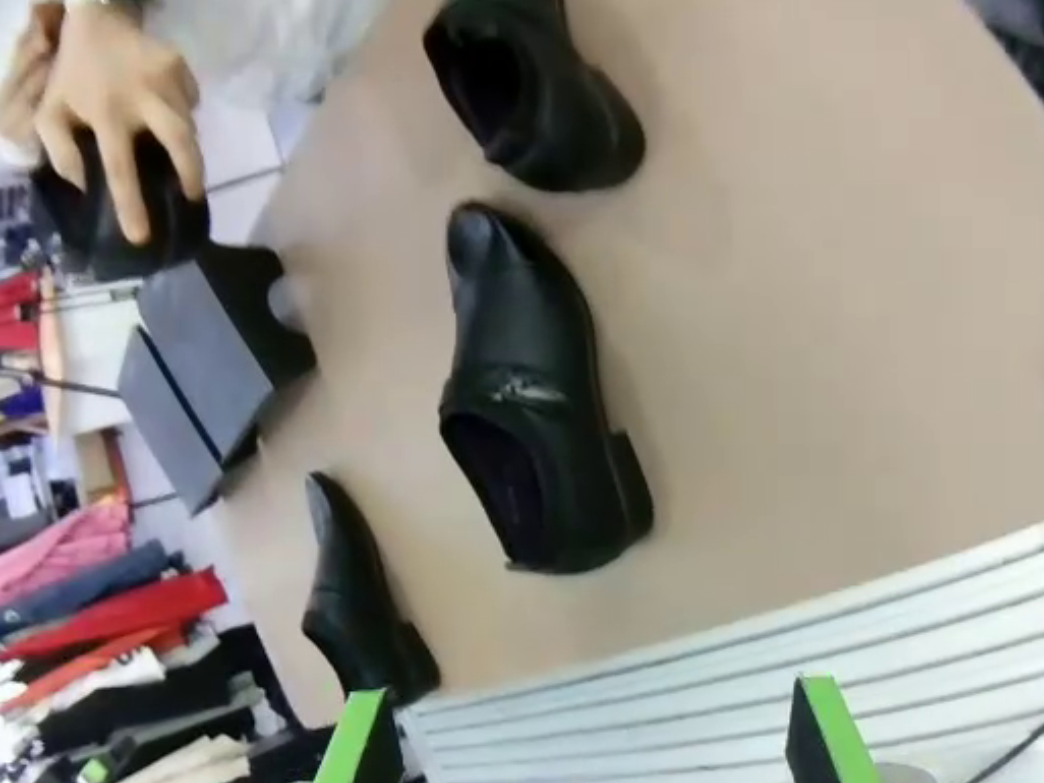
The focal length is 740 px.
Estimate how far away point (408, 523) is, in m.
0.696
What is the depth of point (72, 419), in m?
3.583
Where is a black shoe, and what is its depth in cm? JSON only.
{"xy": [375, 649], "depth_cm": 69.8}
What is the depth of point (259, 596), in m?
1.059
